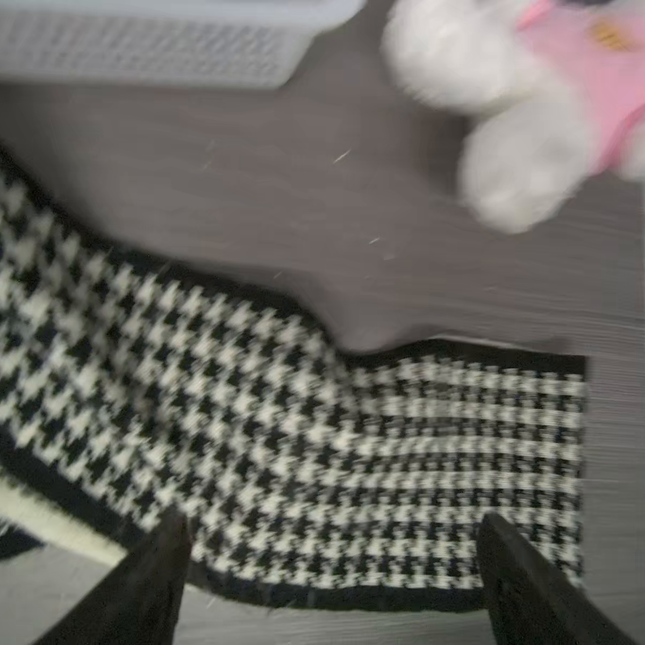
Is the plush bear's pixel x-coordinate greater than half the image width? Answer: Yes.
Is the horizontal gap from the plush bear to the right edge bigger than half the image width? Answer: No.
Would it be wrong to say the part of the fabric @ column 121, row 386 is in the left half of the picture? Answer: No.
